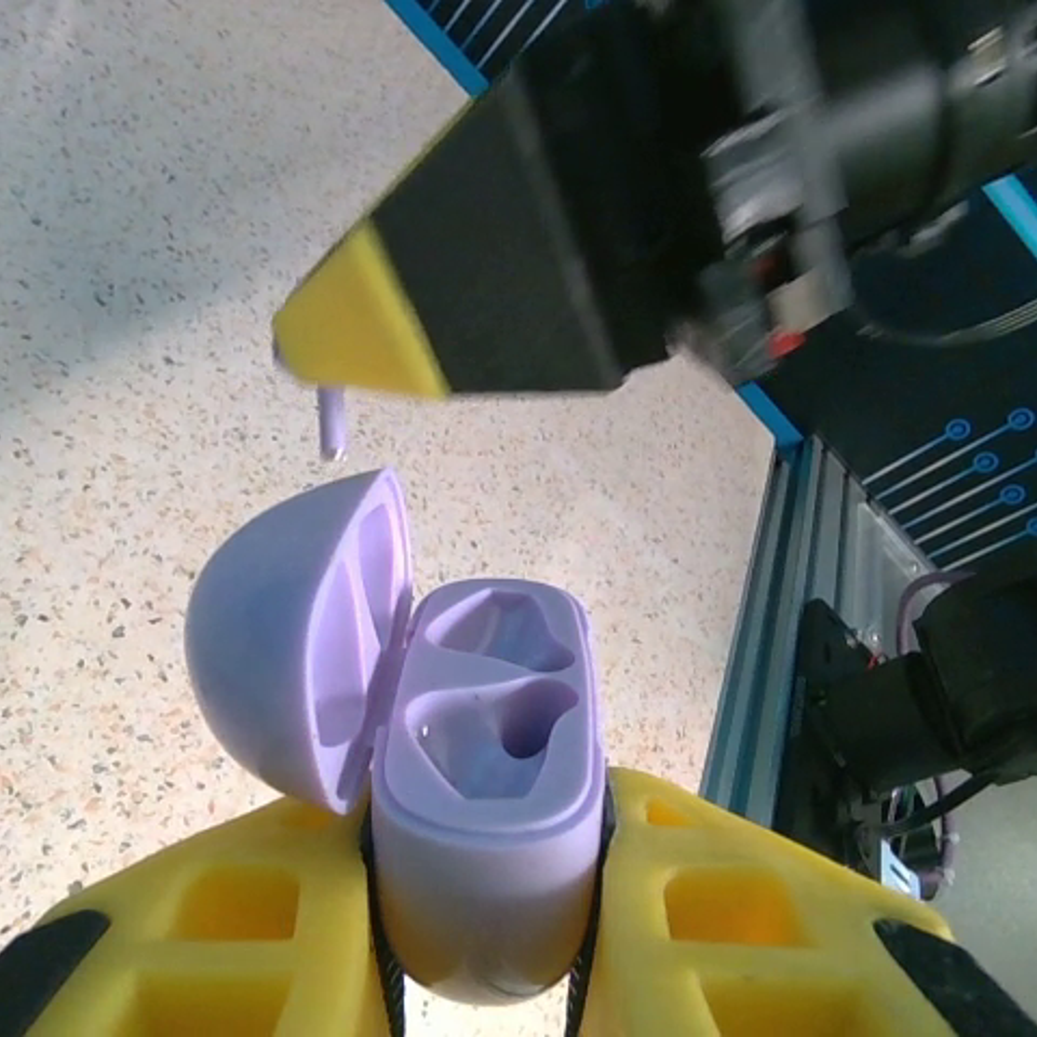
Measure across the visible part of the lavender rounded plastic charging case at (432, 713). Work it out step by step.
True size ≈ 4.6 cm
Opposite edges: (268, 510), (588, 906)
Size in pixels = √((588 - 268)² + (906 - 510)²) = 509 px
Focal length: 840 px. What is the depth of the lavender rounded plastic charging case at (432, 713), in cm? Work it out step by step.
Depth = focal length · true size / size in pixels = 840 · 4.6 / 509 = 7.6 cm
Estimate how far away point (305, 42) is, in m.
0.489
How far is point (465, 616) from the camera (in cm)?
9.4
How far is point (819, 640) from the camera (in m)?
0.511
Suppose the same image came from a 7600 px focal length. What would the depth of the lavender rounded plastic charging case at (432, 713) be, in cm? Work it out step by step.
Depth = focal length · true size / size in pixels = 7600 · 4.6 / 509 = 68.7 cm
